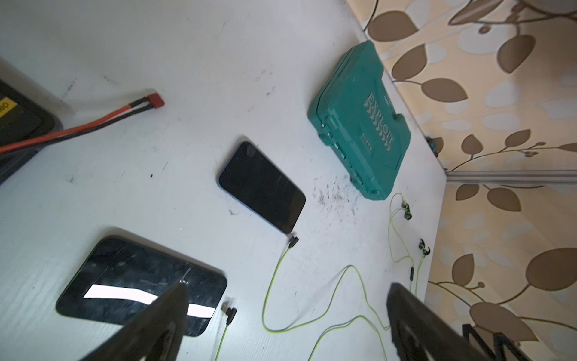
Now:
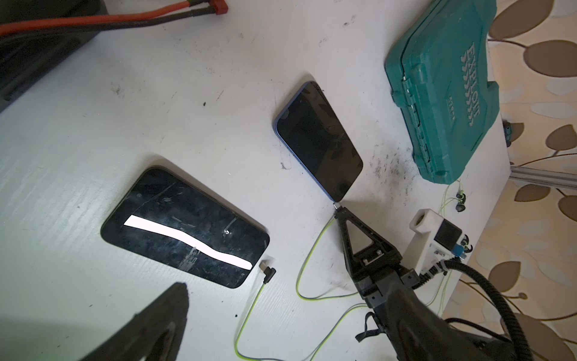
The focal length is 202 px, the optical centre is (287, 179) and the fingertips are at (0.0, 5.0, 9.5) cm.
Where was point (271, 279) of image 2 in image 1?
[233, 319]
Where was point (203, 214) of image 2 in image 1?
[157, 270]
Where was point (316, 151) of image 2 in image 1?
[259, 194]
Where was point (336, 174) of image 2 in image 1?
[282, 210]
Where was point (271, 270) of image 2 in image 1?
[232, 311]
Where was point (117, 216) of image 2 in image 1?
[72, 289]
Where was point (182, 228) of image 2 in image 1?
[138, 287]
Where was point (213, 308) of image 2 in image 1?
out of view
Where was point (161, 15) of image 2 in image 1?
[106, 120]
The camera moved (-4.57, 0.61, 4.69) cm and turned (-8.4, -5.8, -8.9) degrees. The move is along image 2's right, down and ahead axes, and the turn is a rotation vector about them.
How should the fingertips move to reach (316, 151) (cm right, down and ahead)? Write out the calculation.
In image 1: (259, 194)
Lens distortion: small
Without the rotation = (259, 194) rotated by (8.4, 5.8, 8.9) degrees = (280, 162)
Shift in x = 280 - 316 = -36 px
Pixels from centre = 280 - 287 = -7 px
Depth = (focal length * move right - pixels from centre * move ahead) / shift = (202 * (-4.57) - (-7) * 4.69) / (-36) = (-923.14 - (-32.83)) / (-36) = -890.31 / (-36) = 24.7 cm
Right of the camera = (x - centre x) * depth / focal length = (316 - 287) * 24.7 / 202 = 3.5 cm
Down from the camera = (y - centre y) * depth / focal length = (151 - 179) * 24.7 / 202 = -3.4 cm
Offset = (right, down, depth) - fingertips = (3.5, -3.4, 24.7) - (0.0, 5.0, 9.5) = (3.5, -8.4, 15.2) cm
Would the fingertips close on that exact spot? no
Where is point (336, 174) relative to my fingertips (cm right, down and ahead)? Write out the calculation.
In image 1: (282, 210)
Lens distortion: small
Without the rotation = (282, 210) rotated by (8.4, 5.8, 8.9) degrees = (300, 181)
Shift in x = 300 - 336 = -36 px
Pixels from centre = 300 - 287 = 13 px
Depth = (focal length * move right - pixels from centre * move ahead) / shift = (202 * (-4.57) - 13 * 4.69) / (-36) = (-923.14 - 60.97) / (-36) = -984.11 / (-36) = 27.3 cm
Right of the camera = (x - centre x) * depth / focal length = (336 - 287) * 27.3 / 202 = 6.6 cm
Down from the camera = (y - centre y) * depth / focal length = (174 - 179) * 27.3 / 202 = -0.7 cm
Offset = (right, down, depth) - fingertips = (6.6, -0.7, 27.3) - (0.0, 5.0, 9.5) = (6.6, -5.7, 17.8) cm
Would the fingertips close on that exact spot? no
